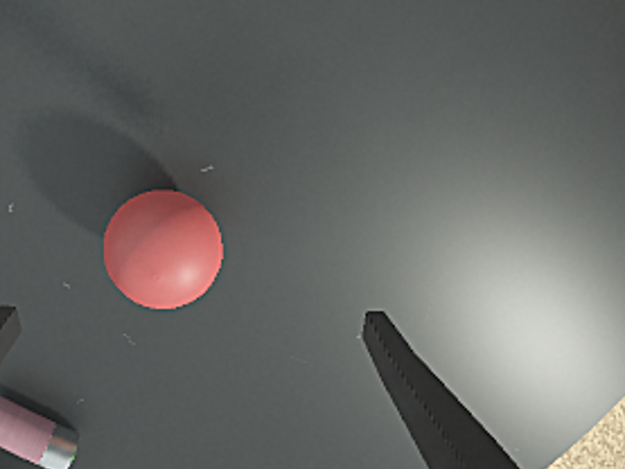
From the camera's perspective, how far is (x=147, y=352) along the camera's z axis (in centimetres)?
20.0

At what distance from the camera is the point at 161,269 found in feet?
0.456

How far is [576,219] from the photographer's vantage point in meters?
0.223

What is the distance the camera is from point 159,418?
0.218m

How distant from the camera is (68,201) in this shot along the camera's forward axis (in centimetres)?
16.5

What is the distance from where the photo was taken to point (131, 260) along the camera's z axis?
0.138m

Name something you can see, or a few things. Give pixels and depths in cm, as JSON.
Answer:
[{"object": "ball", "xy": [163, 249], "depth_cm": 13.8}, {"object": "battery", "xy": [28, 436], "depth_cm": 18.4}]

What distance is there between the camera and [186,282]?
145 mm

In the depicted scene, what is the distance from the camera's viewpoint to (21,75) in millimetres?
142
